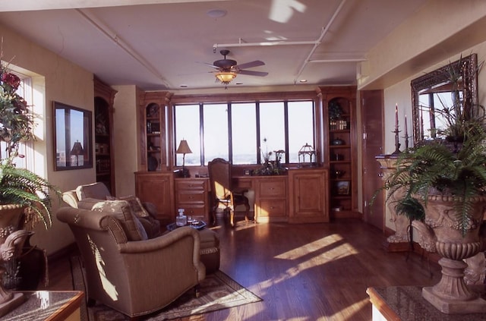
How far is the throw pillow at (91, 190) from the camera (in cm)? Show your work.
Endpoints: (75, 191), (109, 191)
Physical size ≈ 39.1 cm
Size in pixels = 109 - 75 = 34 px
Focal length ≈ 330 px
Depth = focal length × physical size / size in pixels = 330 × 39.1 / 34 = 379.5 cm
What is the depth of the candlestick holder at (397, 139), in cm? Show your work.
Endpoints: (397, 125), (396, 154)
Physical size ≈ 36.7 cm
Size in pixels = √((397 - 396)² + (154 - 125)²) = 29 px
Depth = focal length × physical size / size in pixels = 330 × 36.7 / 29 = 417.6 cm
